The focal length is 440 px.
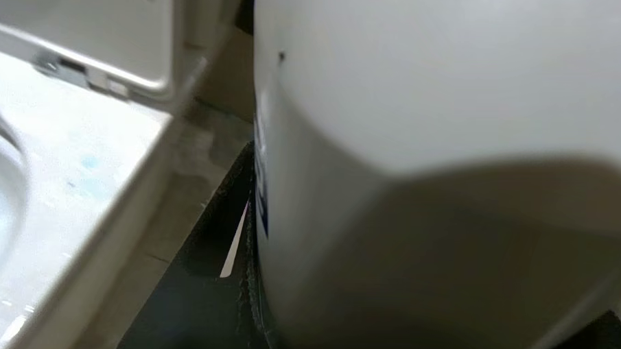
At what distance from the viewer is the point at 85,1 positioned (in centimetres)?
39.6

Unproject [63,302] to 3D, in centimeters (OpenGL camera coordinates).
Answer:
(-23.7, -12.2, -42.4)

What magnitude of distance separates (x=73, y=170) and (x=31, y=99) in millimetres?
93

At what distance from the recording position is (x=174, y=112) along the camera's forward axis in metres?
0.496

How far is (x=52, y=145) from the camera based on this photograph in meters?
0.440

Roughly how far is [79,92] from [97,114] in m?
0.033

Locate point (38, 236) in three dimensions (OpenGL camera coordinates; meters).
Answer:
(-0.246, -0.056, -0.401)

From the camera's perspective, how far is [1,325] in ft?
1.195

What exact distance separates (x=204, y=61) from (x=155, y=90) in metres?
0.094

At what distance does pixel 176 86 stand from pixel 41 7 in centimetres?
13.6

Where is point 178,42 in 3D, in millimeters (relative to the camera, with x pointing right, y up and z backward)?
(-127, 127, -426)

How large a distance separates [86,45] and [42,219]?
0.172 m

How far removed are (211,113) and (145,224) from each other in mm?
312

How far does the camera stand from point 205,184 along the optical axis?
3.053ft

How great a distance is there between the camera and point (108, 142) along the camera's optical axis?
17.98 inches

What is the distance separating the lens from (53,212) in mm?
413

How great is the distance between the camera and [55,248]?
0.401 m

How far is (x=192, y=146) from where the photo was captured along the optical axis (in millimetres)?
976
